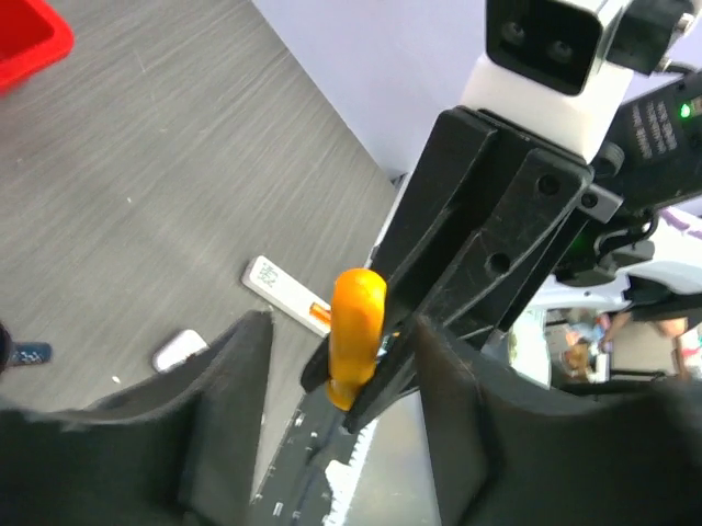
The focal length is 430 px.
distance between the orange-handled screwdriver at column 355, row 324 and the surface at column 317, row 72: 66.1 centimeters
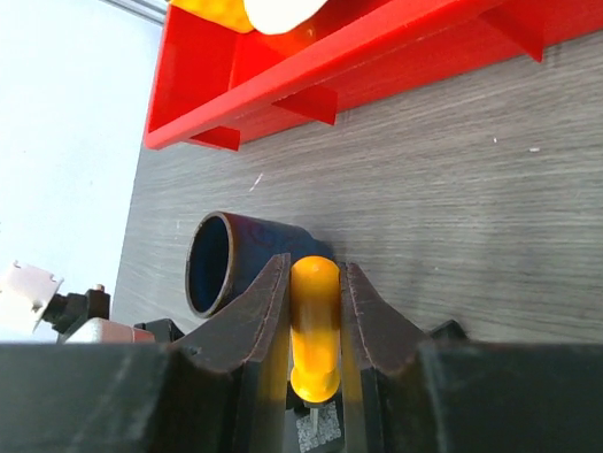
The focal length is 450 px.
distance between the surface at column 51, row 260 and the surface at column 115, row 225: 11.1 centimeters
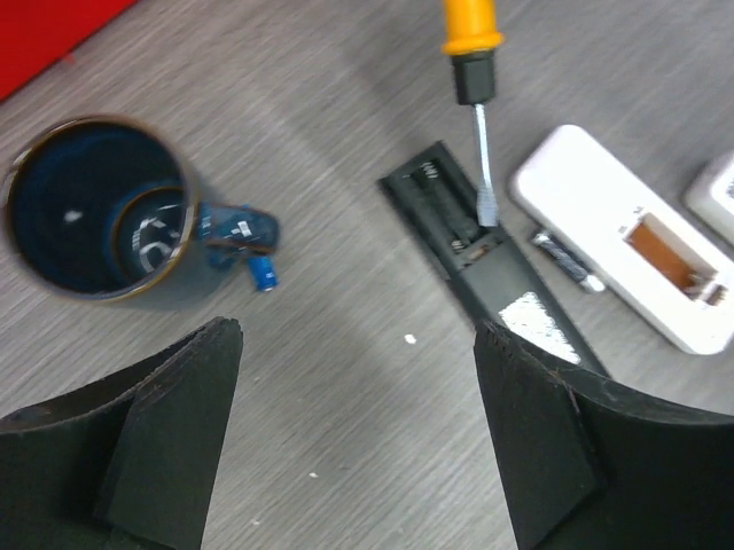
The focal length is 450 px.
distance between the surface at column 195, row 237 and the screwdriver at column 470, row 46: 10.6 centimeters
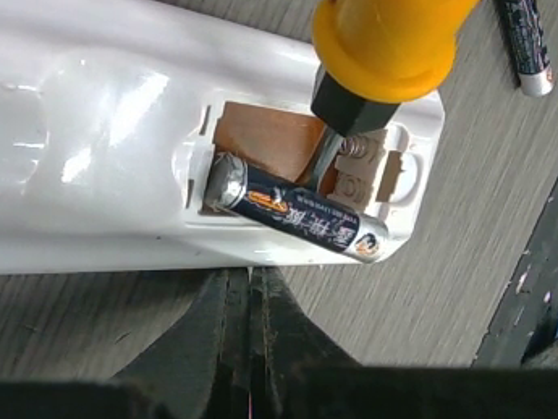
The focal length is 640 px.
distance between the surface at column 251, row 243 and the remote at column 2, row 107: 5.7 centimeters
